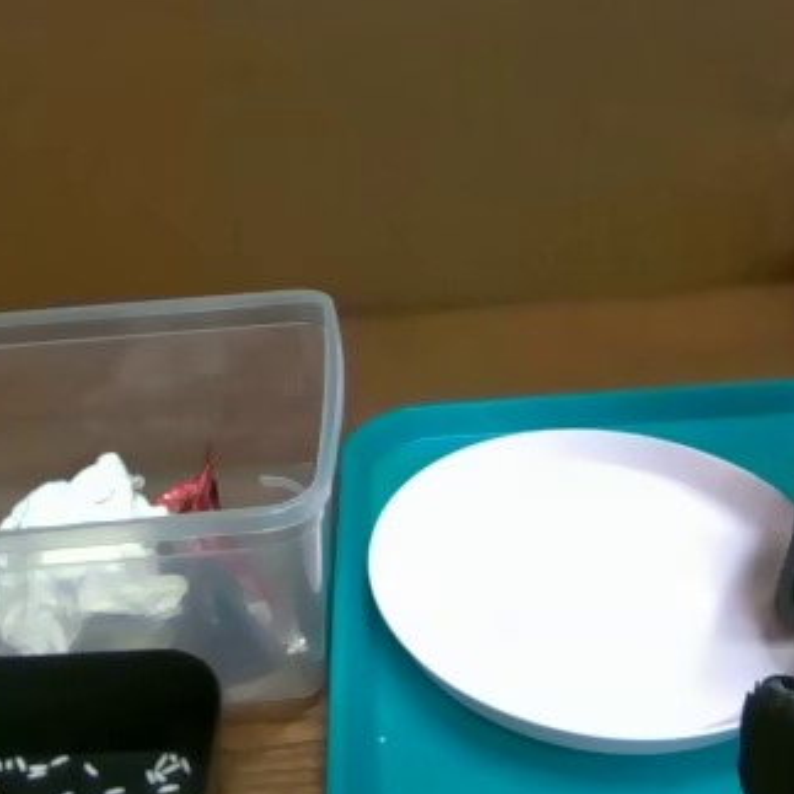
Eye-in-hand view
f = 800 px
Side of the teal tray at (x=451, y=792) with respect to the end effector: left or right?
right
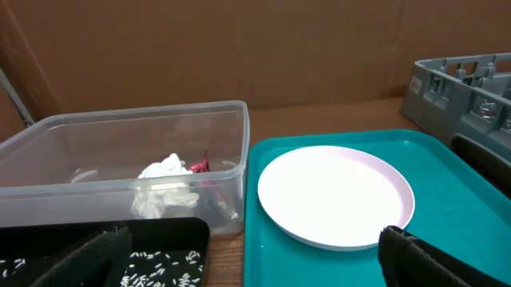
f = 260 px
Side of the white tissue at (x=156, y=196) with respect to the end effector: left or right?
left
